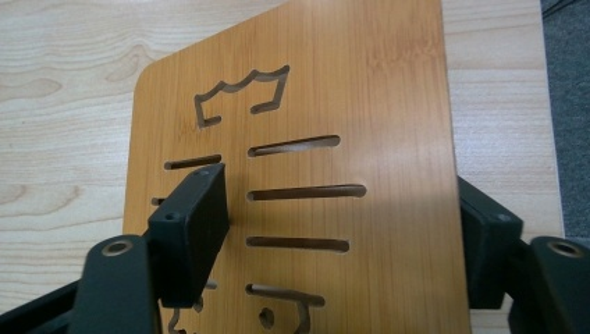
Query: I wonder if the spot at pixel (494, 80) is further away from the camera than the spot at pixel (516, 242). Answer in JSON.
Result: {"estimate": true}
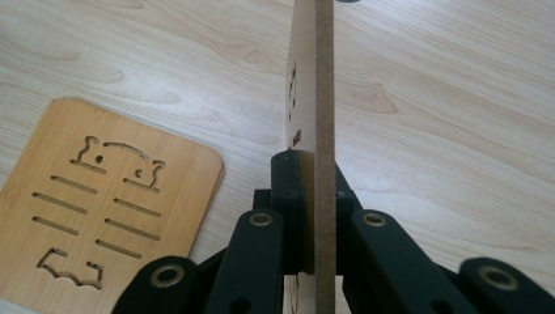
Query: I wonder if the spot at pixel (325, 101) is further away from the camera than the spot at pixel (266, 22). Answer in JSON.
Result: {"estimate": false}
